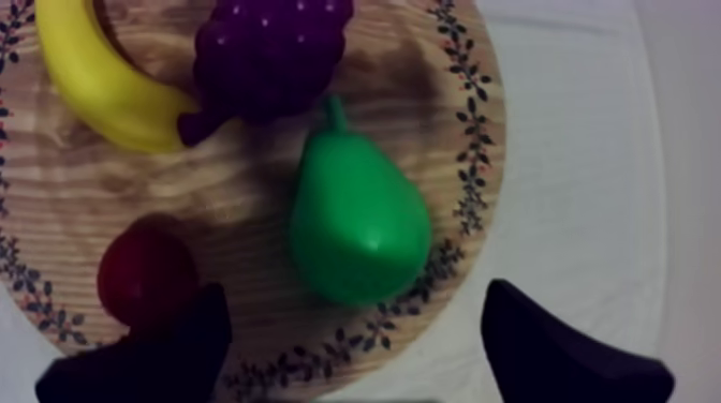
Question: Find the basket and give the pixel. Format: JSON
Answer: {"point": null}

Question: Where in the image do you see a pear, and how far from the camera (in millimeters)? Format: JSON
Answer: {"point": [359, 220], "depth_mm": 161}

